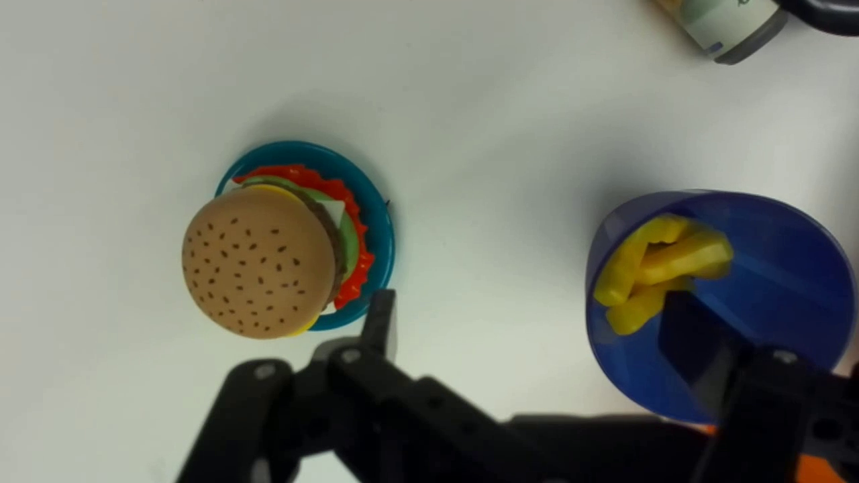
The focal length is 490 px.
is the toy hamburger less than 3.2 cm across
no

Getting the toy hamburger to the blue cup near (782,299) means moving it which way on screen, right or left?
right

